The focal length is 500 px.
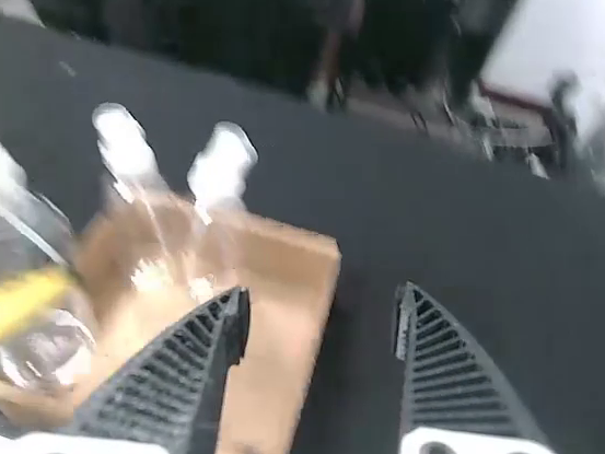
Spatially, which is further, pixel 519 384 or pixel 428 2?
pixel 428 2

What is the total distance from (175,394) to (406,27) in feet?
4.522

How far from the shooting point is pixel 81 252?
320 millimetres

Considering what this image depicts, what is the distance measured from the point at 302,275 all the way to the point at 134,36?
0.629 m

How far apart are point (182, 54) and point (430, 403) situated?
0.857 m

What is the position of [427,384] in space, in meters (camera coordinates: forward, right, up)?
(0.095, 0.023, -0.030)

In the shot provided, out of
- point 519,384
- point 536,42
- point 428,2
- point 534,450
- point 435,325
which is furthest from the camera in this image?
point 536,42

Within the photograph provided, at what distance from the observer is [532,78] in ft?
5.197

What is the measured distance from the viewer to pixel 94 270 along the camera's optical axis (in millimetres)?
331

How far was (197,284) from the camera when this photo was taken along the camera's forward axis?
0.346m

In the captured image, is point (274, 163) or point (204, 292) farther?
point (274, 163)

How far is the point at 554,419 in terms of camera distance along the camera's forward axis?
12.52 inches

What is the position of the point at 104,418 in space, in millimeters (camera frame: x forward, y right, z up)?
(87, -34, -33)

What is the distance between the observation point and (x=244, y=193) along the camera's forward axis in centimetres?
39.9

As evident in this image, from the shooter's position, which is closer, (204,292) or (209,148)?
(204,292)

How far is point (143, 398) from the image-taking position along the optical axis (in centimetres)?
9.1

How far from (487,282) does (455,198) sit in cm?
8.1

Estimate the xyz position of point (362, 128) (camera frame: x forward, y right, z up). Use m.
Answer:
(0.460, 0.056, 0.092)

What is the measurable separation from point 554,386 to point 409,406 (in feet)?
0.951

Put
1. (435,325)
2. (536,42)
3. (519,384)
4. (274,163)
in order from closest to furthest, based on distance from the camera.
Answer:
(435,325)
(519,384)
(274,163)
(536,42)

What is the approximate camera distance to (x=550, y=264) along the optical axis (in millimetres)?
390

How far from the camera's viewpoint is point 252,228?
0.331m

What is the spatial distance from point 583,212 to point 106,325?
38.7 centimetres
